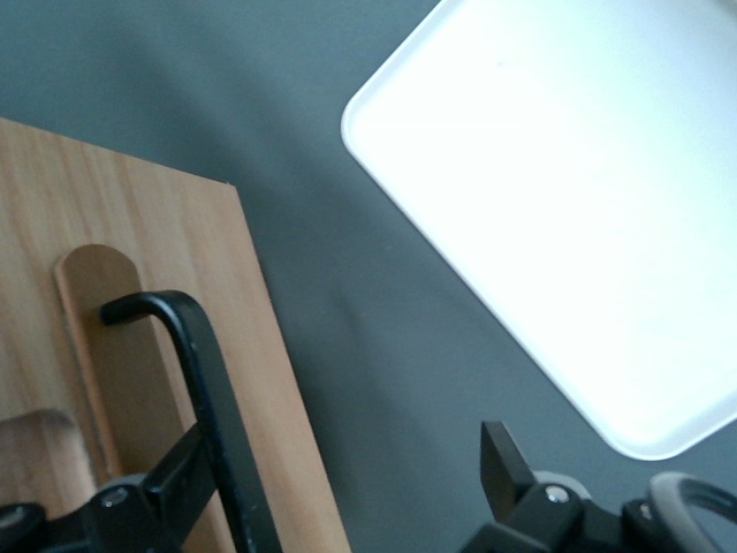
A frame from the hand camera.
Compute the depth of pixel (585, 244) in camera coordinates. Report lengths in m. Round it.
Pixel (585, 244) sits about 0.34 m away.
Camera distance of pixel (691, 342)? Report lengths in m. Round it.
Close to 0.33 m.
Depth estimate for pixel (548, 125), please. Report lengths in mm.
Its depth is about 348 mm.
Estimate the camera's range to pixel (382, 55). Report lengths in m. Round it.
Approximately 0.38 m.
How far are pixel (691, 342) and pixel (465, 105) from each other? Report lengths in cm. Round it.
Roughly 25 cm in a straight line.
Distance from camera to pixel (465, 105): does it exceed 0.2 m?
Yes
